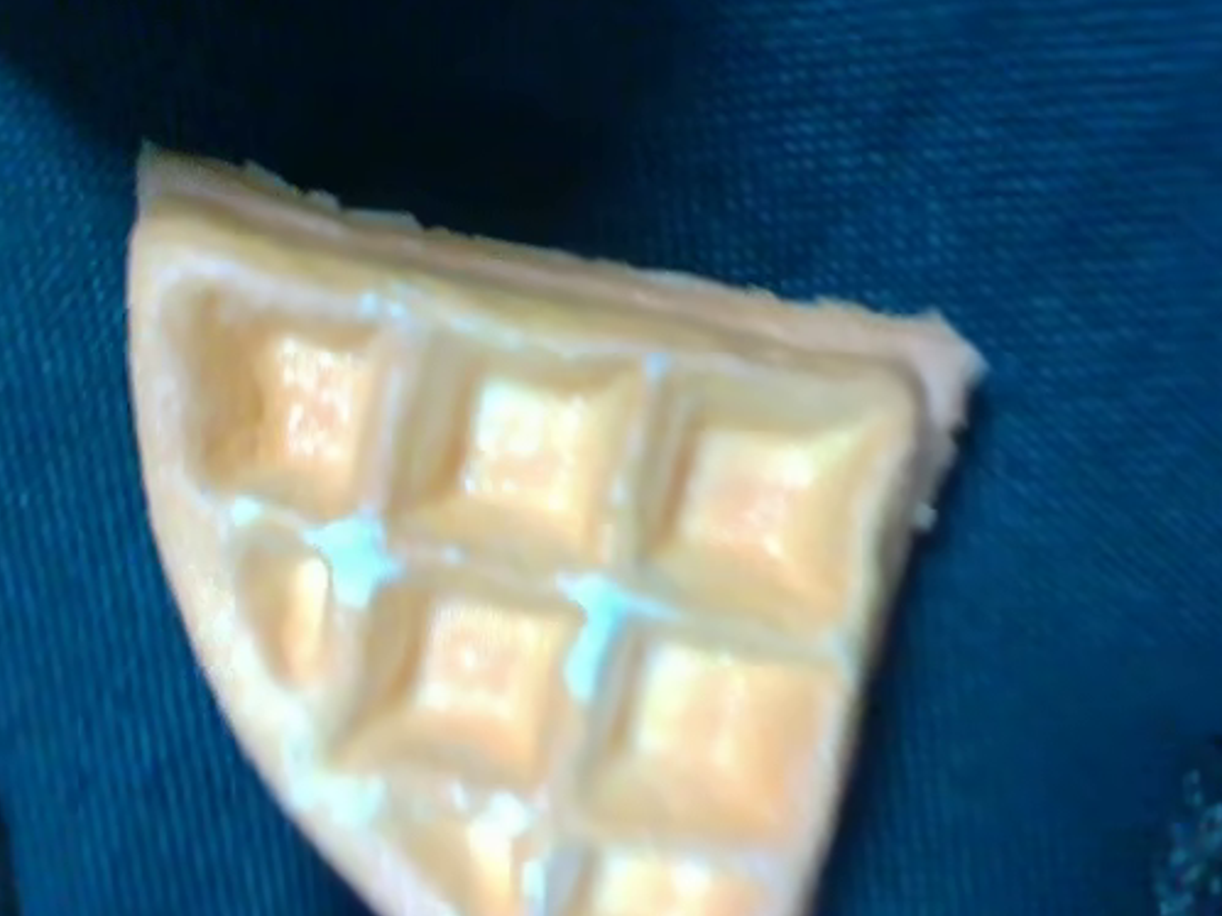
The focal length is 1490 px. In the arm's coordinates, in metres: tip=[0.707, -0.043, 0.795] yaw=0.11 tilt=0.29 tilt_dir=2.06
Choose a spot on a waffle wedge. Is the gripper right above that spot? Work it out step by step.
Waffle wedge: at (537, 694)
Where the gripper would land: (597, 754)
Offset right in the image ≈ -0.005 m
Offset up in the image ≈ 0.006 m
Image right, in the arm's axes = (cos(yaw), sin(yaw)) = (cos(0.11), sin(0.11)) = (0.994, 0.110)
Image up, in the arm's axes = (-sin(yaw), cos(yaw)) = (-0.110, 0.994)
Move = offset right * image right + offset up * image up = -0.005 * (0.994, 0.110) + 0.006 * (-0.110, 0.994) = (-0.006, 0.005) m
New position = tip + move = (0.707, -0.043) + (-0.006, 0.005) = (0.701, -0.038) m
Length of the move = sqrt((-0.006)^2 + 0.005^2) = 0.008 m
Lined up (within 0.02 m)? 0.008 < 0.02, so yes
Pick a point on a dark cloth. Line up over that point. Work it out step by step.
Dark cloth: at (1137, 204)
Where the gripper would land: (597, 754)
Offset right in the image ≈ 0.056 m
Offset up in the image ≈ 0.053 m
Image right, in the arm's axes = (cos(yaw), sin(yaw)) = (cos(0.11), sin(0.11)) = (0.994, 0.110)
Image up, in the arm's axes = (-sin(yaw), cos(yaw)) = (-0.110, 0.994)
Move = offset right * image right + offset up * image up = 0.056 * (0.994, 0.110) + 0.053 * (-0.110, 0.994) = (0.050, 0.059) m
New position = tip + move = (0.707, -0.043) + (0.050, 0.059) = (0.757, 0.016) m
Length of the move = sqrt(0.050^2 + 0.059^2) = 0.077 m
Lined up before the move (within 0.02 m)? 0.077 >= 0.02, so no
